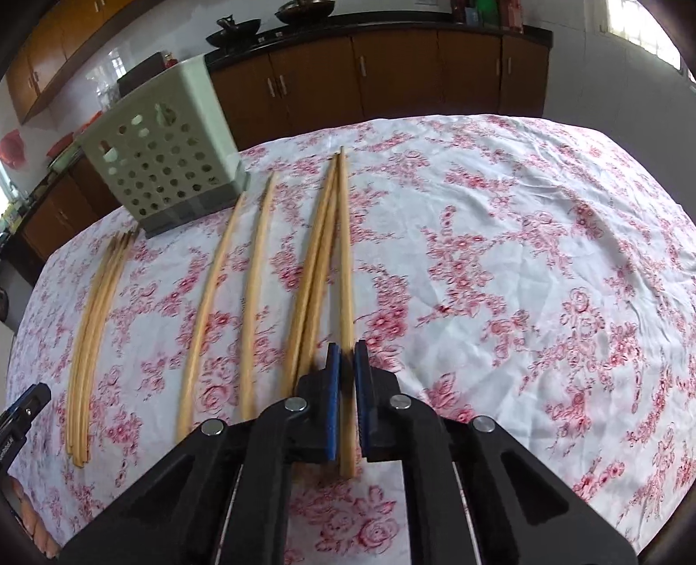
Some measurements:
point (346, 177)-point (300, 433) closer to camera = Point (300, 433)
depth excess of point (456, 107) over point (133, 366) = 98.1 cm
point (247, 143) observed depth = 117.5 cm
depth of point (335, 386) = 8.9 cm
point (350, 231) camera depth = 17.9 cm
